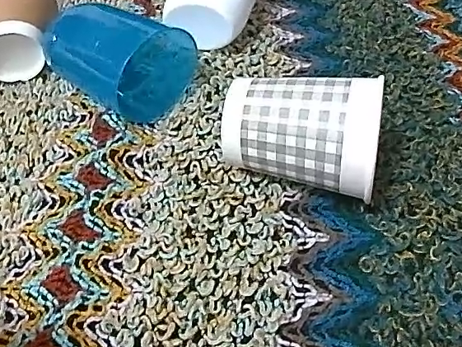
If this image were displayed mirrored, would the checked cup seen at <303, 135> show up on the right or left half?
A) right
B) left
B
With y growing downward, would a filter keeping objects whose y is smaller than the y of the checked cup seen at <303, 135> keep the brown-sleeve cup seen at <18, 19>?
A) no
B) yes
B
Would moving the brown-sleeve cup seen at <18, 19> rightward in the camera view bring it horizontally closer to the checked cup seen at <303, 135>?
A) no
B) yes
B
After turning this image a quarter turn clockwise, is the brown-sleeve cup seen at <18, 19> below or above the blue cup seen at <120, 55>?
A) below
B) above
B
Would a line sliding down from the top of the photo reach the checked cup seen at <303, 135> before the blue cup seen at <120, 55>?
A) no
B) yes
A
